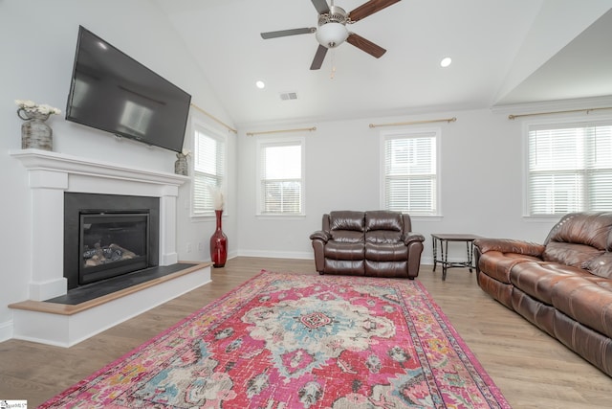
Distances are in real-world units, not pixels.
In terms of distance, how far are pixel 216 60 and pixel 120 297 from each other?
3.60 metres

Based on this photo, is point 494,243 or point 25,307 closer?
point 25,307

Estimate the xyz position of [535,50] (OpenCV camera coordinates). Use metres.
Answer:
(2.87, -1.93, 3.16)

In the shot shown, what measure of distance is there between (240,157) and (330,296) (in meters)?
3.66

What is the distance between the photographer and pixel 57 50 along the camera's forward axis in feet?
7.39

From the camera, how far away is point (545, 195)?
4.18m

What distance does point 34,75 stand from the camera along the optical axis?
6.88 ft

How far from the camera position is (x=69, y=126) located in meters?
2.35

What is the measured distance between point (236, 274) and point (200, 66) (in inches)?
134

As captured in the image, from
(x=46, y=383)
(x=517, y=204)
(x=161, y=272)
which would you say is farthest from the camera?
(x=517, y=204)

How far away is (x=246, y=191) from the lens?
211 inches

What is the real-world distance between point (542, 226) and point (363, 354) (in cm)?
435

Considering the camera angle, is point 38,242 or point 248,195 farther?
point 248,195

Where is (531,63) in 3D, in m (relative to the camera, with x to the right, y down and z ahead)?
(2.89, -1.81, 3.24)

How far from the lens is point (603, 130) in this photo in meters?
3.95

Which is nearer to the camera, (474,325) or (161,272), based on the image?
(474,325)

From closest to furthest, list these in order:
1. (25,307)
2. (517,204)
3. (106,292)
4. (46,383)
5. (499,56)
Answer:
(46,383), (25,307), (106,292), (499,56), (517,204)

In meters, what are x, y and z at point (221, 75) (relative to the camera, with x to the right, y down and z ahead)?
(-1.42, -2.17, 4.23)

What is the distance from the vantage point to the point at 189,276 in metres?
3.09

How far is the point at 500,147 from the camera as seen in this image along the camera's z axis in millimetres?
4305

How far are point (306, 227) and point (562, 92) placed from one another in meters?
4.53

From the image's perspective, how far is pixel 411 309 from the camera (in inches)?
98.3

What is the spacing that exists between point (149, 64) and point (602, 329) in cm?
481
